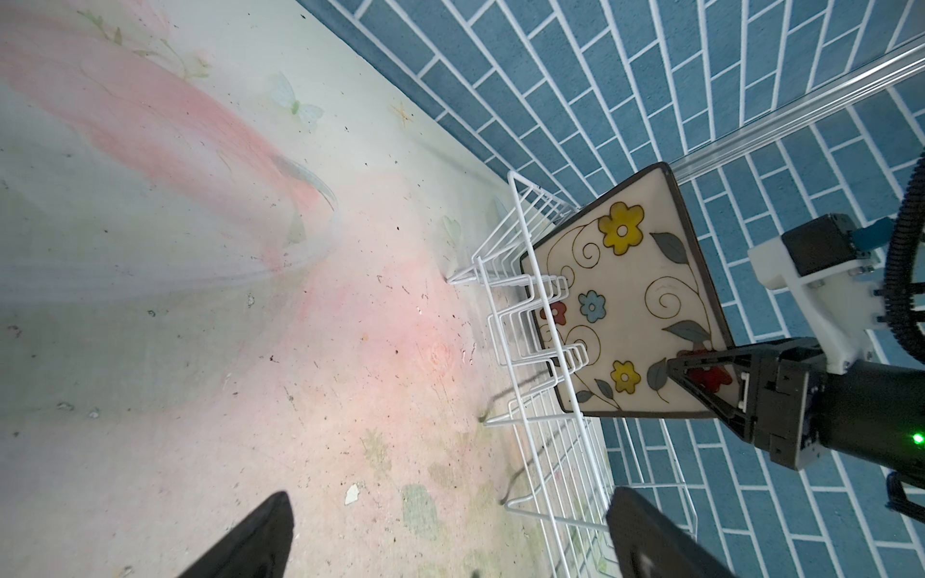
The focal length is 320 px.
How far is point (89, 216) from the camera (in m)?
0.160
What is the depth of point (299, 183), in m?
0.254
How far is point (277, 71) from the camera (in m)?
0.266
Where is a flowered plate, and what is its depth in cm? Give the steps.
Position in the image: (640, 308)
Opposite edges: (556, 330), (711, 281)
Size in pixels = sqrt((711 - 556)**2 + (330 - 281)**2) = 163 px
Actual size ~ 16.6 cm
Distance = focal length * actual size / size in pixels = 320 * 16.6 / 163 = 32.6 cm
